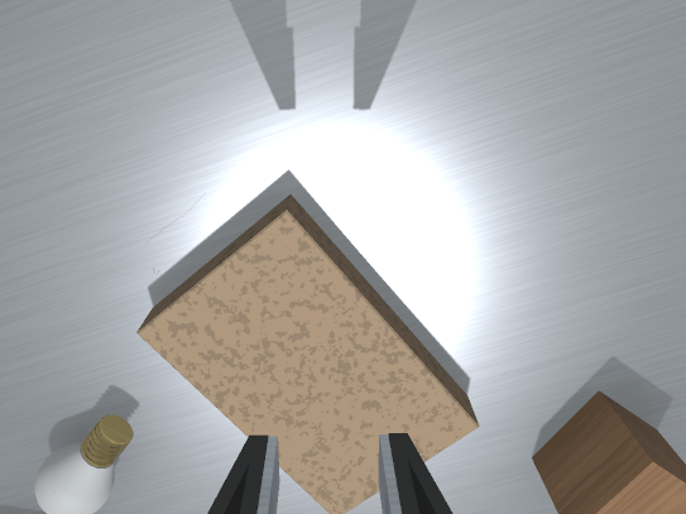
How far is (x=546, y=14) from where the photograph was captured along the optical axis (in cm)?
22.1

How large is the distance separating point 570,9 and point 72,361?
0.839 ft

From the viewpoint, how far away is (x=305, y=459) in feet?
0.851

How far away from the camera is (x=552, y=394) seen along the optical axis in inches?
11.01

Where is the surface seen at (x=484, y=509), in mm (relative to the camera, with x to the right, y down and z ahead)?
(73, 130, 304)

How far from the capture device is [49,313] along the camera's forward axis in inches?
10.21

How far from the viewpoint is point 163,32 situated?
22.0cm

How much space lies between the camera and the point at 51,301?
257 mm

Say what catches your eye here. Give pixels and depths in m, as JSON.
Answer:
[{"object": "box", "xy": [307, 358], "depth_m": 0.242}, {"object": "bulb", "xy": [82, 471], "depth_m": 0.257}, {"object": "block", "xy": [620, 484], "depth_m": 0.240}]

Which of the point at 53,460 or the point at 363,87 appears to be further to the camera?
the point at 53,460

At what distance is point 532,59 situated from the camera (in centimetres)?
22.6

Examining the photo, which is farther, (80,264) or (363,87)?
(80,264)

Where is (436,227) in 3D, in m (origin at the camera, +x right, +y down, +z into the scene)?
(0.039, -0.012, 0.249)

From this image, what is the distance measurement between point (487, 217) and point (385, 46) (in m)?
0.081

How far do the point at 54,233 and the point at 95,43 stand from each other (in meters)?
0.080

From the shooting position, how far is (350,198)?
0.244m

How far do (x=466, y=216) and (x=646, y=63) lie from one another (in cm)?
8.8
